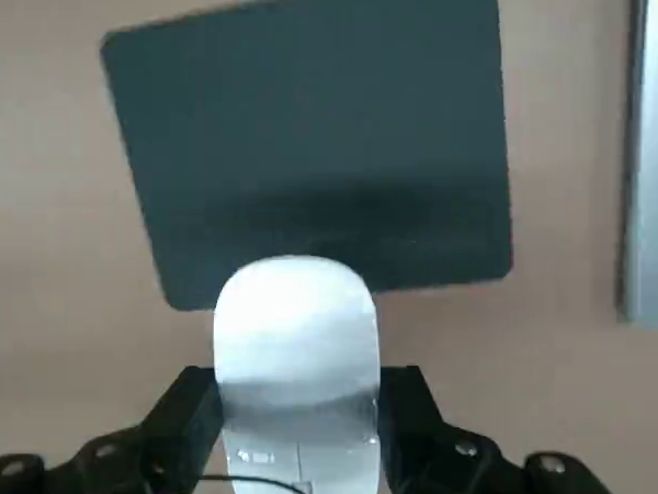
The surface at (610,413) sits 9.6 in from the camera.
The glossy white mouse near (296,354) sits 5.1 in from the camera.
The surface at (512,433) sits 10.0 in from the camera.
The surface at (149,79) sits 8.9 in from the camera.
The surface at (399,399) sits 4.7 in from the camera.
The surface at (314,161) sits 8.9 in from the camera.
